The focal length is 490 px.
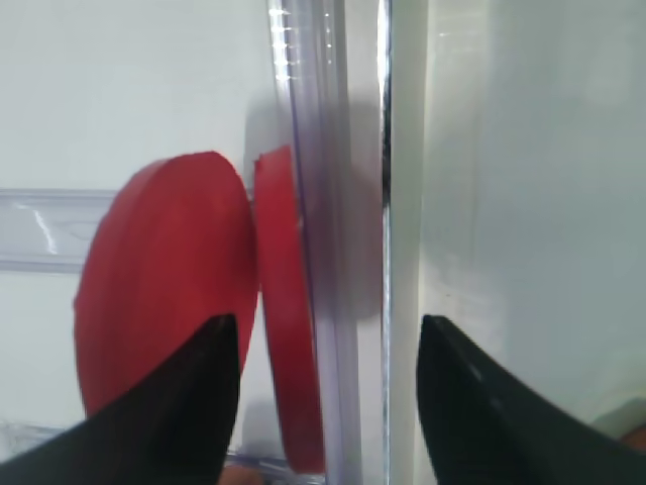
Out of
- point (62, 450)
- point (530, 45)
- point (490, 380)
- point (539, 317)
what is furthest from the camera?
point (539, 317)

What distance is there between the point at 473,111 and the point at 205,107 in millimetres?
83

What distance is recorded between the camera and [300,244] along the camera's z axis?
9.8 centimetres

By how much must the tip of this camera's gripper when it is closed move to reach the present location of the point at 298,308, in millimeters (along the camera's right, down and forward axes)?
(-6, -11, -28)

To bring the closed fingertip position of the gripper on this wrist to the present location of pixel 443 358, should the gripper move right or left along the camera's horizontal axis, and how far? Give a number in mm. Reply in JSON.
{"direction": "right", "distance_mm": 22}

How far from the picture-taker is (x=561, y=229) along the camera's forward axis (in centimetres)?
15.1

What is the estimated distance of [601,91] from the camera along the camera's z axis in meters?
0.13

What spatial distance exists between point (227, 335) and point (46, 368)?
0.17 metres

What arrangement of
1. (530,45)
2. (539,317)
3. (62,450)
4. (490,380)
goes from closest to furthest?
(62,450) < (490,380) < (530,45) < (539,317)

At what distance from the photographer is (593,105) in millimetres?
135

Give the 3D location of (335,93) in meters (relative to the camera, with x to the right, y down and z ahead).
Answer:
(0.003, -0.038, 0.147)

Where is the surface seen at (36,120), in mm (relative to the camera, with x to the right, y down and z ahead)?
(-100, -35, 174)

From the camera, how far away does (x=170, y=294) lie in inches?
4.47

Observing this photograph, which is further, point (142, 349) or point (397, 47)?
point (397, 47)

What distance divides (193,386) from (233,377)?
0.03 meters

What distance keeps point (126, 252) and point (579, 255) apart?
0.13 m

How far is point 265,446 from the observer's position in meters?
0.22

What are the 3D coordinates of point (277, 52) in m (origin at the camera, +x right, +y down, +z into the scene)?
(-0.014, -0.050, 0.147)

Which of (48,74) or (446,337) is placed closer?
(446,337)

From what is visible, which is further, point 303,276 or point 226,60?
point 226,60

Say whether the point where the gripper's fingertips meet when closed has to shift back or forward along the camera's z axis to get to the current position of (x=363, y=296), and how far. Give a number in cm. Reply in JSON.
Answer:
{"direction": "forward", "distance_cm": 5.3}

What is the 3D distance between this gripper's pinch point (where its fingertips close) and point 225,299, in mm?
37

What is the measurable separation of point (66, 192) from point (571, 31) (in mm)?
173

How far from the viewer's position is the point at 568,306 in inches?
6.34

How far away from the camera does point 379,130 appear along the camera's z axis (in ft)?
0.49

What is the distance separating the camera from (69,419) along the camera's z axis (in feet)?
0.78

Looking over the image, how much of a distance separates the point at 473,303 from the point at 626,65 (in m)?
0.08
